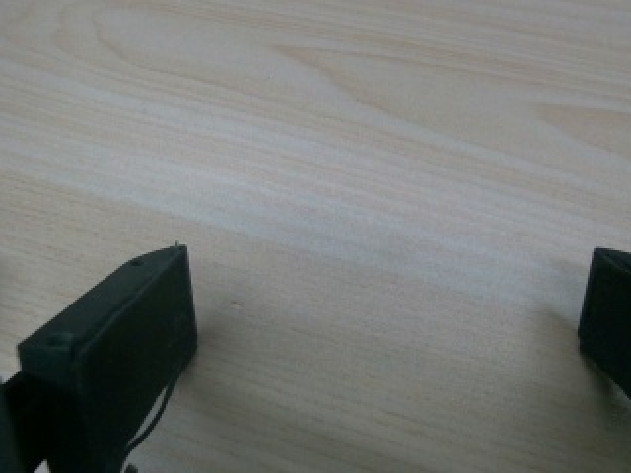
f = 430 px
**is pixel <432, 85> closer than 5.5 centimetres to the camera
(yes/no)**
No.

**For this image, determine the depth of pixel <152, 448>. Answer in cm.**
9.2 centimetres.

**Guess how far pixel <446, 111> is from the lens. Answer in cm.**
13.0 centimetres.

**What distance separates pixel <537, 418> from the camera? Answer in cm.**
8.8 centimetres.

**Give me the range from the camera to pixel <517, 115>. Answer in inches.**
5.0 inches.

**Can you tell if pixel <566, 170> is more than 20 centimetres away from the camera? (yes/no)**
No.

